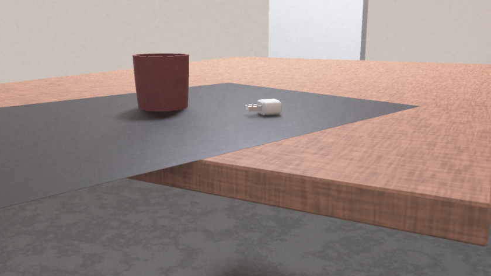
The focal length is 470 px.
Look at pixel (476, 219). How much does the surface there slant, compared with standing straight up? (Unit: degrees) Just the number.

0

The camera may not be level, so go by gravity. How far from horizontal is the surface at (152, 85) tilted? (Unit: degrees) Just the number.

87

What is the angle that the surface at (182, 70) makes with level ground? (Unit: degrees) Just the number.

88

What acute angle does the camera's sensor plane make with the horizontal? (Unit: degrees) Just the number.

77

